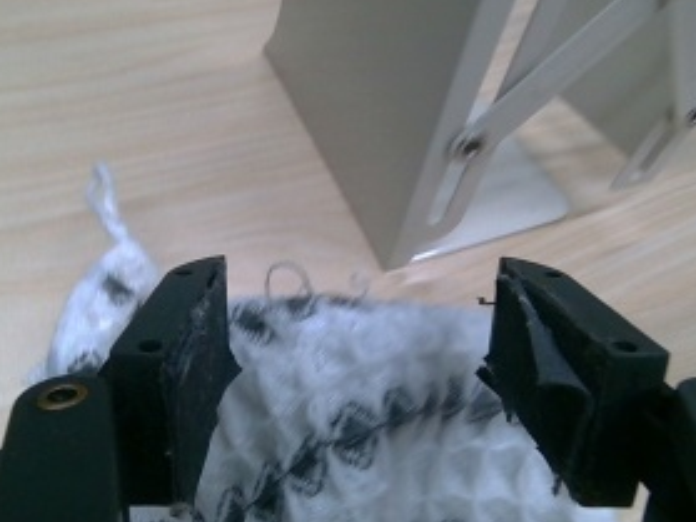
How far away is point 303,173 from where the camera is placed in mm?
217

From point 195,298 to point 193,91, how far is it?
0.592ft

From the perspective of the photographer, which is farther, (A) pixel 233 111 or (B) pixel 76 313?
(A) pixel 233 111

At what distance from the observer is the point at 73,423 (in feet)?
0.194

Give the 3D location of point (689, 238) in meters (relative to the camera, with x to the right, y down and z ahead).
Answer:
(0.136, -0.009, 0.224)

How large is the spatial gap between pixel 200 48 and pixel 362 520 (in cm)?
23.3

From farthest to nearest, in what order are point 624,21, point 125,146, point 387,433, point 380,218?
point 125,146
point 380,218
point 624,21
point 387,433

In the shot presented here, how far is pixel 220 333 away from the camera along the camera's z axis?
9.2cm

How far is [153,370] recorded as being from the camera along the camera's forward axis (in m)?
0.067

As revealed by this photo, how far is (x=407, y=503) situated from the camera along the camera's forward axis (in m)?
0.096

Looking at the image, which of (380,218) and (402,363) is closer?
(402,363)

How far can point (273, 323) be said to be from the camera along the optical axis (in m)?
0.098

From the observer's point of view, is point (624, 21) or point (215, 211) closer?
point (624, 21)

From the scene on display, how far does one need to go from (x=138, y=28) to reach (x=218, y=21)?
0.039 m

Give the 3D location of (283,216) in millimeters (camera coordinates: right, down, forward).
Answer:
(-25, -17, 203)

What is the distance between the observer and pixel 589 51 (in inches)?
5.59

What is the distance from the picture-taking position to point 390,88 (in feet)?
0.551

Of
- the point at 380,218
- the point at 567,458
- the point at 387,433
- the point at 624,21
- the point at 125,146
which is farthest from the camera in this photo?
the point at 125,146

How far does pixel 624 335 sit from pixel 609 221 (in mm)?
166

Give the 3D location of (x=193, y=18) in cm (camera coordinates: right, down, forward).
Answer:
(-7.9, -12.3, 27.2)

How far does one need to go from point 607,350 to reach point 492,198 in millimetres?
157

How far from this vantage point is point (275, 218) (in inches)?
7.94
